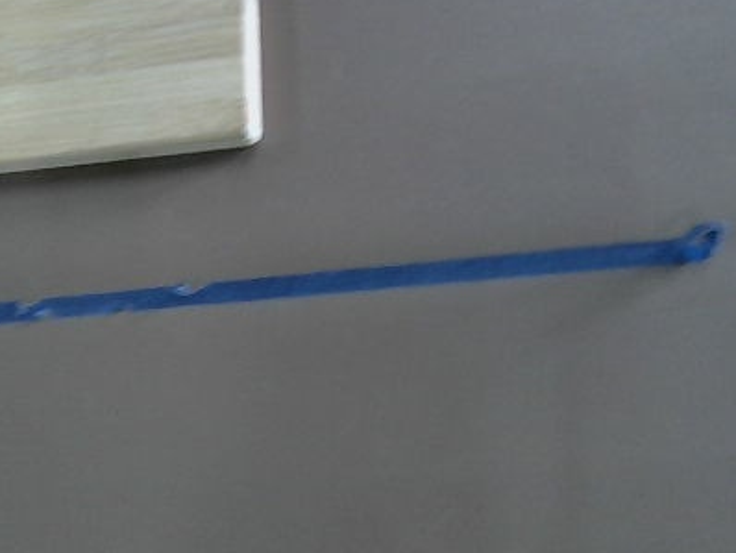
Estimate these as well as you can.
The spot at pixel (x=540, y=282) appears at a camera distance of 35.8 cm.
The spot at pixel (x=98, y=437) appears at a camera distance of 37.4 cm.
The spot at pixel (x=422, y=34) appears at a camera distance of 37.3 cm.
